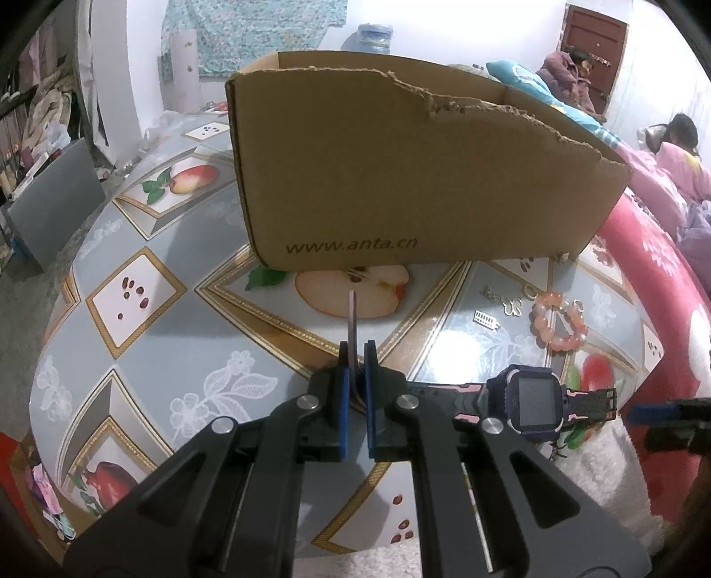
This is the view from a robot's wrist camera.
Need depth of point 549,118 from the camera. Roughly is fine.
0.21m
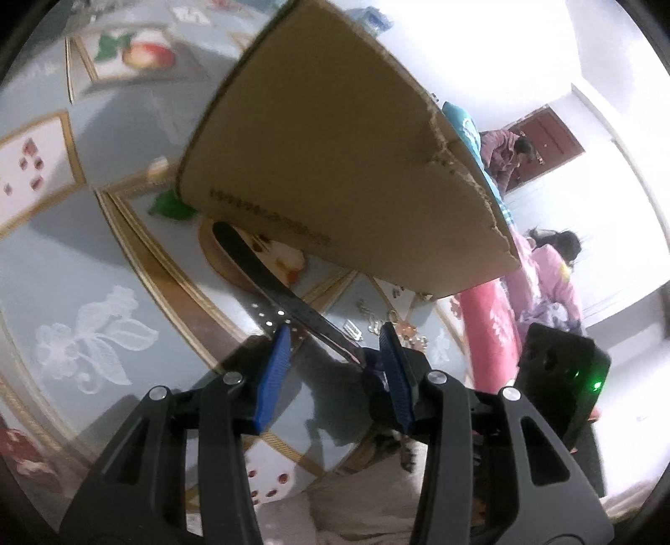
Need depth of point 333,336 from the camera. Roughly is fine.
0.15m
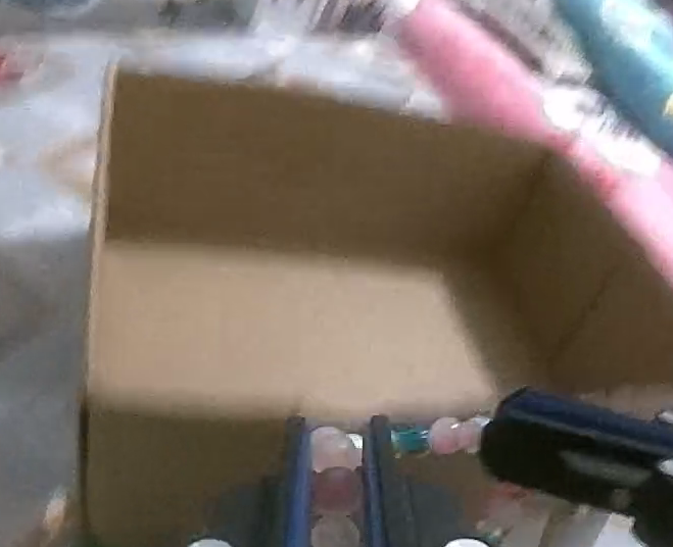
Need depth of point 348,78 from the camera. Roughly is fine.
0.68m
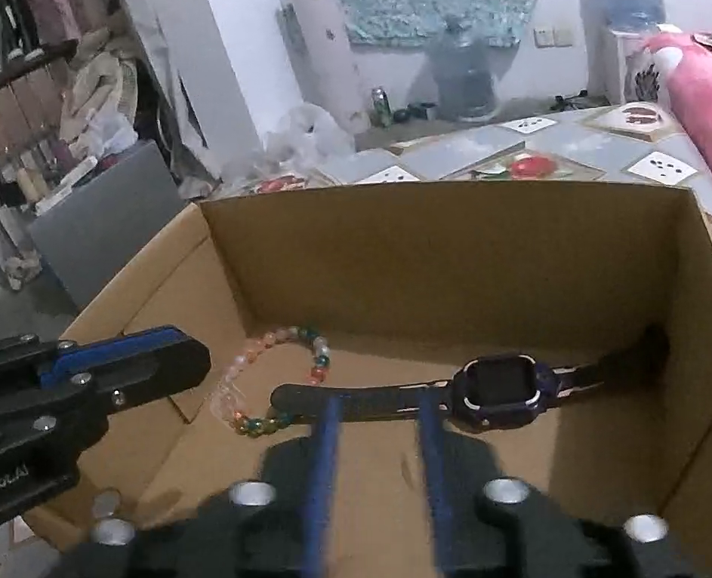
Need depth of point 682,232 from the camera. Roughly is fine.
0.17m
